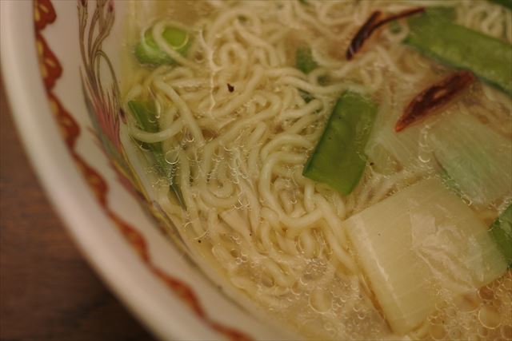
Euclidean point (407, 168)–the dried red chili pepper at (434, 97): 2.4 cm.
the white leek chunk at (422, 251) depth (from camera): 19.7 cm.
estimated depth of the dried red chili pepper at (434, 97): 22.0 cm.
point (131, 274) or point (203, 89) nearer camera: Point (131, 274).
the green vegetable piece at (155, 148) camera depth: 19.8 cm.
